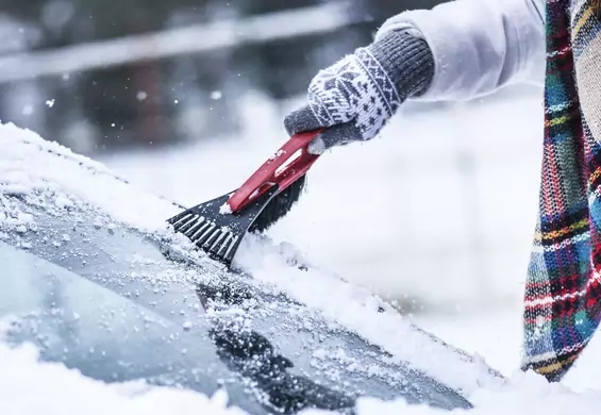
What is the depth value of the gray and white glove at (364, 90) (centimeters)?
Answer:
132.1 cm
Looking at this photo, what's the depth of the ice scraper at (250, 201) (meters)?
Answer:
1.257 m
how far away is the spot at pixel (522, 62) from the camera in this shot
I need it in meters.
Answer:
1.407 m
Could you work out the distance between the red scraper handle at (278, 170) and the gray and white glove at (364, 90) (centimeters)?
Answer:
13.6 cm
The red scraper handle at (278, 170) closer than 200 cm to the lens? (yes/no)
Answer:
yes
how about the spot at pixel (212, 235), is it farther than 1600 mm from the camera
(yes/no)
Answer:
no
